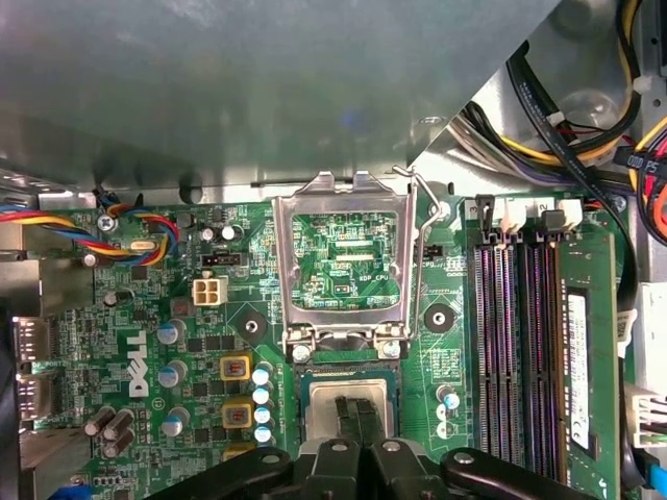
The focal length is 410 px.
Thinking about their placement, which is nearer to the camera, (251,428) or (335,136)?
(335,136)

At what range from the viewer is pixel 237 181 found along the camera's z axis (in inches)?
6.53

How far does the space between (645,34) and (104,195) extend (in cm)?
23.0

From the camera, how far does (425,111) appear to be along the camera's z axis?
9.1 cm

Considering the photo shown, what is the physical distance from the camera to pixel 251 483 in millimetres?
90

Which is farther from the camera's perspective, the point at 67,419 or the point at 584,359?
the point at 67,419

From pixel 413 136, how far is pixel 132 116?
69 millimetres

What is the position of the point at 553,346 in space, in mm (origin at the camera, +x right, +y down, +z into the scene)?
(87, 36, 161)

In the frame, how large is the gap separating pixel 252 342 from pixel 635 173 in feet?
0.502

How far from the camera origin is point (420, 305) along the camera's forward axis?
0.549 ft

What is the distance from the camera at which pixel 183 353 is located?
16.5 centimetres

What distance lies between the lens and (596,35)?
0.179 metres

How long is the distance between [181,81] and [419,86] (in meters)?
0.043

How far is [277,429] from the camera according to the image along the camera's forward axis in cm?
16.6

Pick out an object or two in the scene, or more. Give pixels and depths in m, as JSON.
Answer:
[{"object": "bare green motherboard", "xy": [134, 311], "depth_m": 0.164}]

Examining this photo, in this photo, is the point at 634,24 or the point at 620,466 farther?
the point at 634,24

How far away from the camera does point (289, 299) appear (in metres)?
0.156

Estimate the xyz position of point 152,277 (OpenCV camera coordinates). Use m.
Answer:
(-0.073, 0.009, 0.165)
